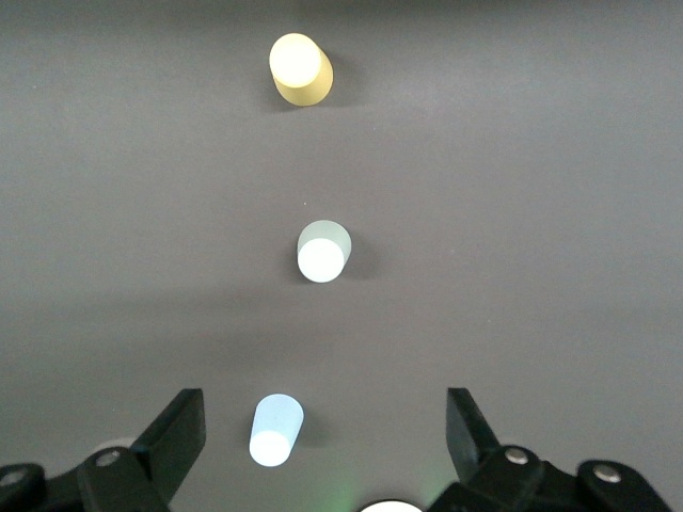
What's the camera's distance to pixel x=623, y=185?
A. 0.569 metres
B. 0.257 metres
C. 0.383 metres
A.
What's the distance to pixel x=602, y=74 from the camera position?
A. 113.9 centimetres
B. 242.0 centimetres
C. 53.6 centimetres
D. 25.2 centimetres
C.
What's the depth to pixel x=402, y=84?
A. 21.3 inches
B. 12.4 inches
A.
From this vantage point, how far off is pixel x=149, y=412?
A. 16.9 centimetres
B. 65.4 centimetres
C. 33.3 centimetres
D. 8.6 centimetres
B.
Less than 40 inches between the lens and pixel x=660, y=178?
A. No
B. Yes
B.
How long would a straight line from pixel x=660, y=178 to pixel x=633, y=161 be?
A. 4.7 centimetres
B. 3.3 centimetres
A.
